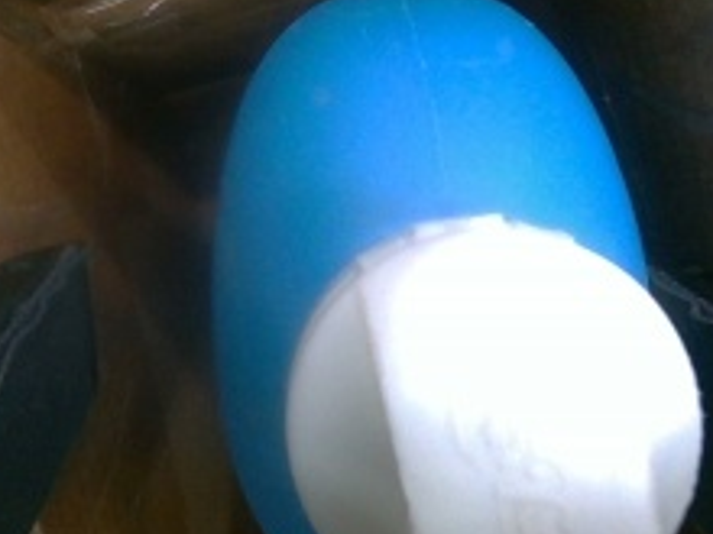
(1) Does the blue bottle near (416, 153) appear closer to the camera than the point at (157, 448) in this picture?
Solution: Yep
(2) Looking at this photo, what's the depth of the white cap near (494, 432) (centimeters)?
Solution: The white cap near (494, 432) sits about 4.4 centimeters away.
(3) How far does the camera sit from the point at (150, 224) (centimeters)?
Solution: Depth: 16.8 centimeters.
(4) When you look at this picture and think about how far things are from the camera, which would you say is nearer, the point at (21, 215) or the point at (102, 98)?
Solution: That would be the point at (21, 215).
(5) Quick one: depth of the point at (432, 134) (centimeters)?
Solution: Depth: 6.6 centimeters.
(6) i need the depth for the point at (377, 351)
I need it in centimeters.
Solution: Maybe 5.1 centimeters.
